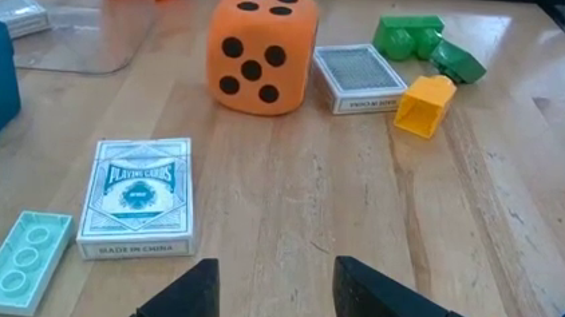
Which side of the frame should the arm head for if it wants to touch the teal card pack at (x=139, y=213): left or right? Answer: left
If the orange dotted foam-looking die at (x=261, y=39) should be pushed toward the teal card pack, do the fingers go on its left or right side in the camera image? Answer: right
